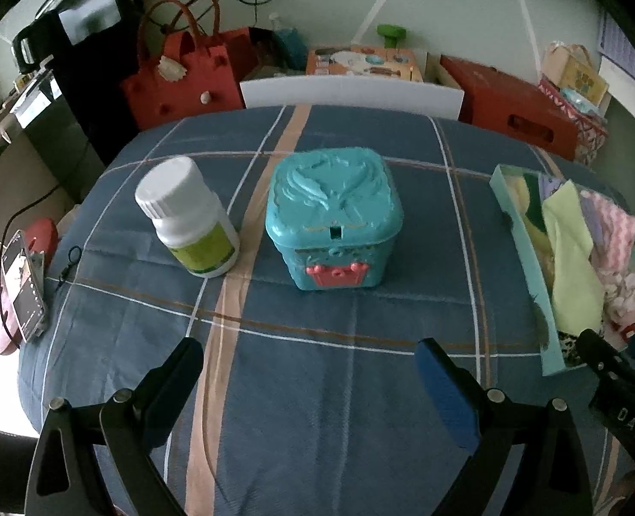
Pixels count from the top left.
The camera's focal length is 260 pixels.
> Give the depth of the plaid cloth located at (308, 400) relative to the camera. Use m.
0.168 metres
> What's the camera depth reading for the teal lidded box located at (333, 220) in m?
0.145 metres
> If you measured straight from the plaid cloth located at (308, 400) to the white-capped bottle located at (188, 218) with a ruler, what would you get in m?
0.156 metres
